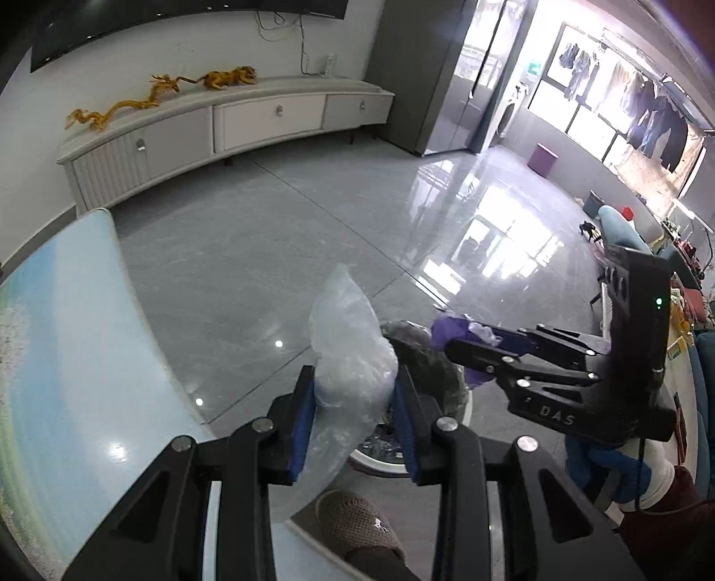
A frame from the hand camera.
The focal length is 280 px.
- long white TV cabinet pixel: (233, 125)
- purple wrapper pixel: (452, 333)
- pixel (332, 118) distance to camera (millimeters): 1240
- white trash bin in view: Y.
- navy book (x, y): Not in this picture.
